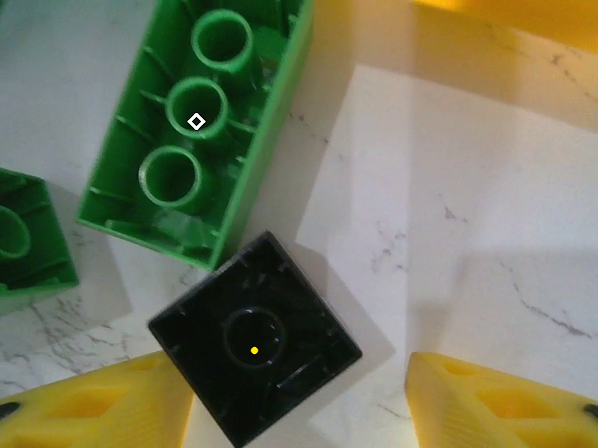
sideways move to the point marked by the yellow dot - left by 1.0 cm
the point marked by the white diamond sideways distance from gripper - left by 2.6 cm
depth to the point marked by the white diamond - 9.1 cm
